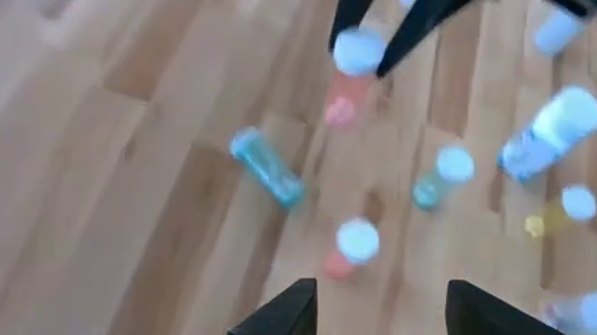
Q: After a 180-degree roll of the camera about its lens axis, is the white-capped vial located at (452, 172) pictured to the left or right of the white bottle located at (565, 122)?
A: right
Q: If the gripper moved left, as seen from its wrist camera, would that carry it toward the white-capped vial?
A: no
